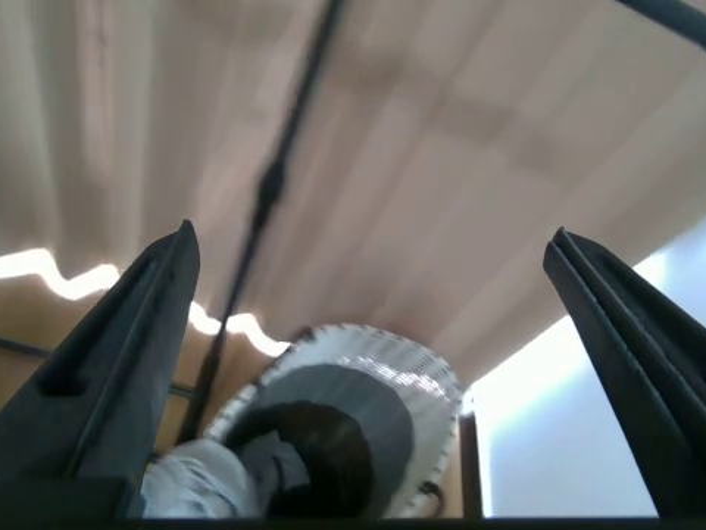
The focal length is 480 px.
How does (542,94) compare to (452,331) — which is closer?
(542,94)

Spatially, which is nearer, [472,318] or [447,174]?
[447,174]

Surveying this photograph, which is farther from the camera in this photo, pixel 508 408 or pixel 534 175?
pixel 508 408

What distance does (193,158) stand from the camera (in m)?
0.902

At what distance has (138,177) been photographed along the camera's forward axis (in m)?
0.941

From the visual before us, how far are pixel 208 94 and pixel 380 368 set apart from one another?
0.600 m

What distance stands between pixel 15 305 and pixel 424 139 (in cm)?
99.9

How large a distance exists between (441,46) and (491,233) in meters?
0.455

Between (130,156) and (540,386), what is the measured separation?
101.0cm

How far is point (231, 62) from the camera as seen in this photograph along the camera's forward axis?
749 millimetres

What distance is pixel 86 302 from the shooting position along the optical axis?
3.819ft

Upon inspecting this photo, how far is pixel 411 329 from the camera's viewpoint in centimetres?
127.2

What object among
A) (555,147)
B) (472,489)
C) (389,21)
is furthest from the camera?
(472,489)

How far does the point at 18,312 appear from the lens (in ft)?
3.570

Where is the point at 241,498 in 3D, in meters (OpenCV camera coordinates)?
(-0.151, 0.320, 0.648)

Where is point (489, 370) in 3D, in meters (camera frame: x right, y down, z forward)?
(0.355, 0.275, 1.253)

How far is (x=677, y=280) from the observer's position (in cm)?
90.8

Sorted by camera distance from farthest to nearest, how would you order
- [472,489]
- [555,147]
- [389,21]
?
[472,489], [555,147], [389,21]

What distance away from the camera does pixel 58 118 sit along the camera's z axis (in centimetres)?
82.8

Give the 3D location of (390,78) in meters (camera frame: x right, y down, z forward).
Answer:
(0.061, -0.297, 0.768)

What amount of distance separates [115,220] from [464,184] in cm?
74.4

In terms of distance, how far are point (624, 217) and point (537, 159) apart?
248 mm

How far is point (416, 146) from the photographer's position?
2.873 ft
